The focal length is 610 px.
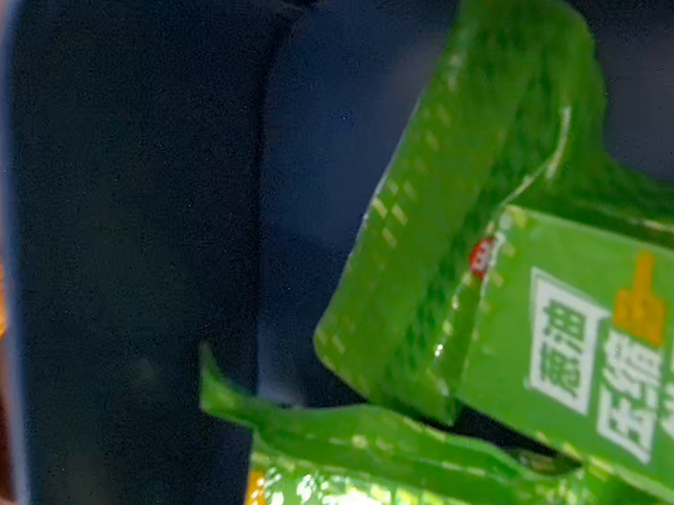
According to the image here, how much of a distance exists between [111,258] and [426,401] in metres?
0.05

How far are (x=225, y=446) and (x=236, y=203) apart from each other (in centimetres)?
4.2

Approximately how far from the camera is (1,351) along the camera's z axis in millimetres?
158

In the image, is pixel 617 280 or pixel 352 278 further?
pixel 352 278

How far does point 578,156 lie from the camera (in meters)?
0.08

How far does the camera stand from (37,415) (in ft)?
0.24

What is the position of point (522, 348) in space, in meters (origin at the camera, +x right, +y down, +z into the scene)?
(0.026, 0.012, 0.083)

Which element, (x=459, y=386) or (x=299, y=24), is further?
(x=299, y=24)

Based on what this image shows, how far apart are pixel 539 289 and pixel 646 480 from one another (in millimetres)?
27

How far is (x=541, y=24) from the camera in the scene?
0.08 meters

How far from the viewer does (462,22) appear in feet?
0.28

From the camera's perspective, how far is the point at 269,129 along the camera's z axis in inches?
4.64

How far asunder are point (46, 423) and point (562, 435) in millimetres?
65

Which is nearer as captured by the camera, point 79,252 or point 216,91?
point 79,252

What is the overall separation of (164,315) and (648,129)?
0.258 feet

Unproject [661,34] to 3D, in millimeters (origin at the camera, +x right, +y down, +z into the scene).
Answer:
(49, -31, 88)

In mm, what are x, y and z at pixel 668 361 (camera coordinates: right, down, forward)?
(41, 13, 72)

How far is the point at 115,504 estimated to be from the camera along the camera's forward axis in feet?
0.29

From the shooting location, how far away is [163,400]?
0.10m

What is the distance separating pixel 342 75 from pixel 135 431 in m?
0.06

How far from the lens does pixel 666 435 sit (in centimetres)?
7.4
